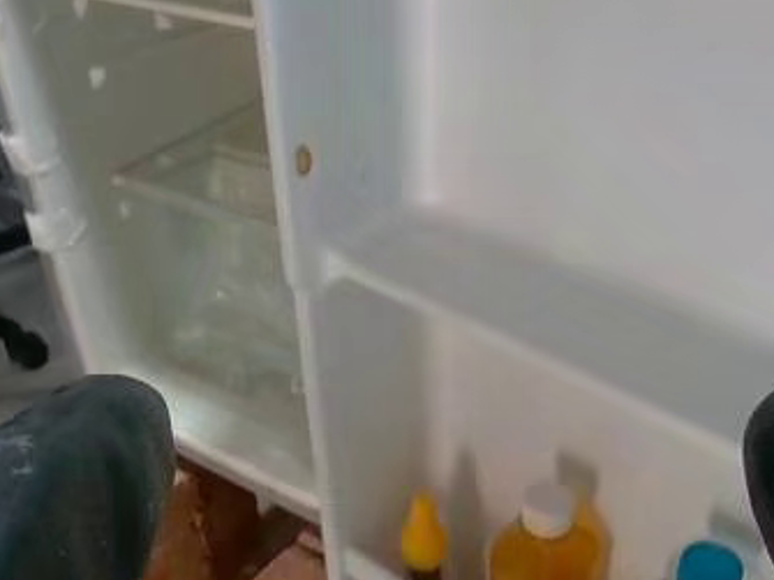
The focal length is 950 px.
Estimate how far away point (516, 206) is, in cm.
45.8
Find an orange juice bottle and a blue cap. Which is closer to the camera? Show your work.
Orange juice bottle: at (544, 578), depth ≈ 52.6 cm
Blue cap: at (710, 574), depth ≈ 44.7 cm
Depths: 44.7 < 52.6
Closer to the camera: blue cap
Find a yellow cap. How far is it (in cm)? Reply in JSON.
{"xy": [423, 539], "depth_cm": 58.5}
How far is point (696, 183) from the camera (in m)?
0.382
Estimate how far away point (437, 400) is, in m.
0.585
